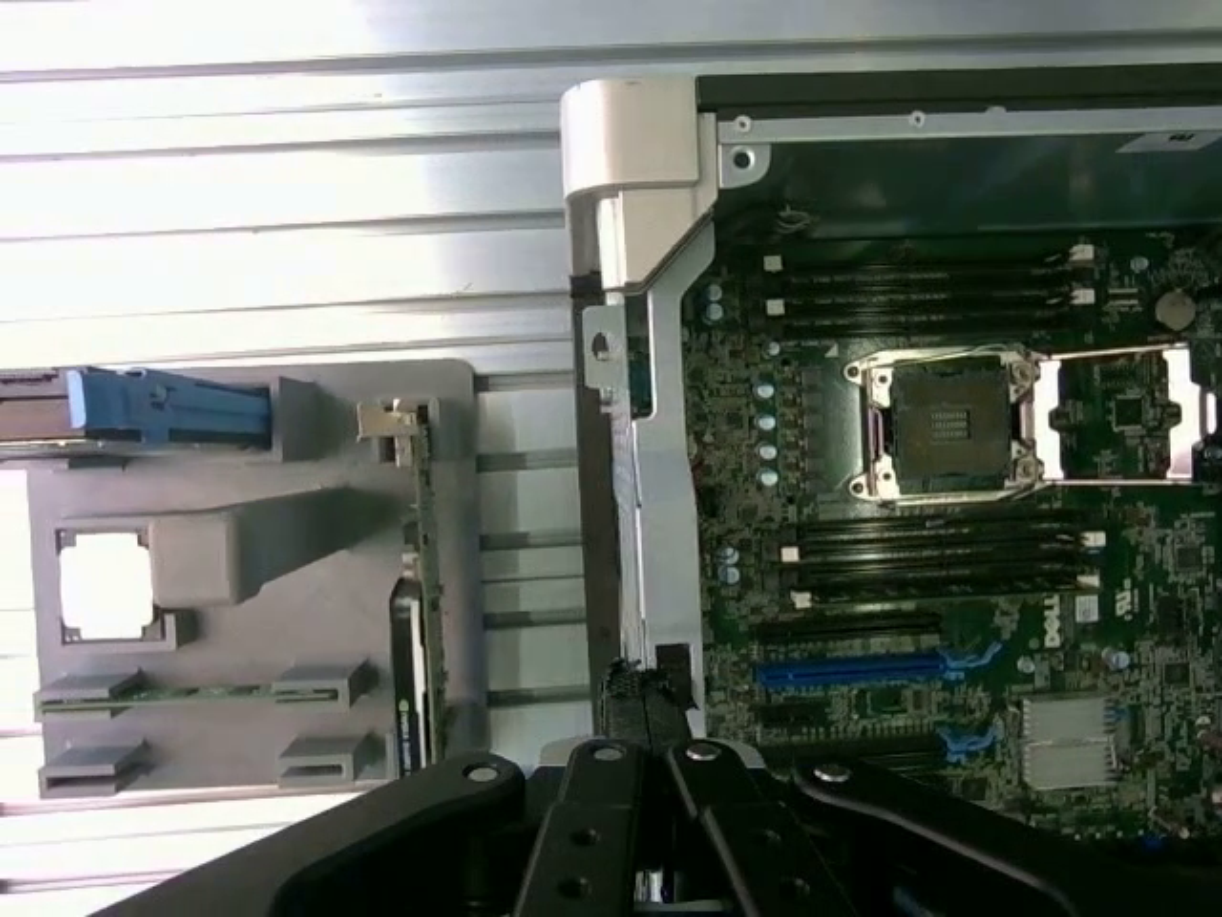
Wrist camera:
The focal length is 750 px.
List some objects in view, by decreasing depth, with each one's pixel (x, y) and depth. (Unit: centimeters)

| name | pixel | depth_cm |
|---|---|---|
| gray parts tray | [304, 610] | 37.0 |
| green computer motherboard | [959, 501] | 36.4 |
| open computer chassis | [902, 449] | 36.2 |

